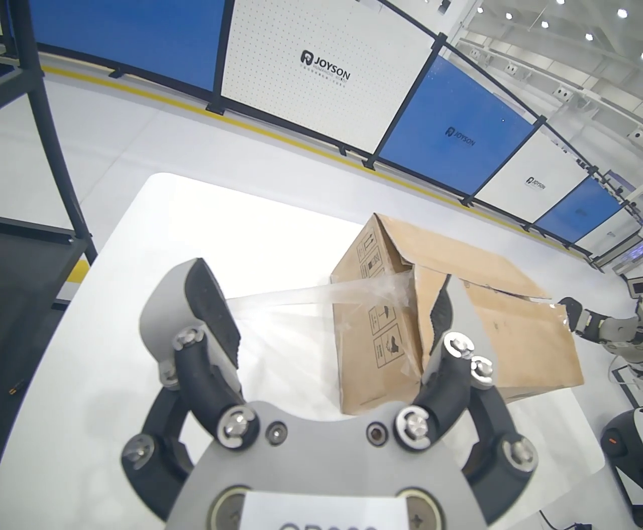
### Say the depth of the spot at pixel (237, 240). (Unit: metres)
0.426 metres

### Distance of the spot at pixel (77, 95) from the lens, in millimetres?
1374 millimetres

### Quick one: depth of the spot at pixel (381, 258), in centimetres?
30.7 centimetres

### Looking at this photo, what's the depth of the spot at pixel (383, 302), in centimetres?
26.2 centimetres

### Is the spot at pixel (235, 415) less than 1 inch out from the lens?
no

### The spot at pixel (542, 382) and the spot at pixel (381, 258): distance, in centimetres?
24.5 centimetres

